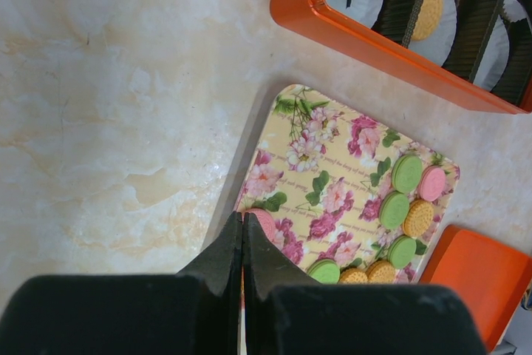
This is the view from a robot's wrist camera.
Operator: Would rotating the camera to the left push the orange cookie at column 419, row 217 further from the centre of view?
Robot: yes
Operator: Suppose another picture is butted against this photo's left edge. Is the orange cookie at column 419, row 217 nearer that shared border than the opposite edge?
Robot: no
Operator: If a pan meant to centre the green cookie at column 395, row 205 went the right way but far too far, which edge of the view would the green cookie at column 395, row 205 drift toward, left or right?
Robot: left
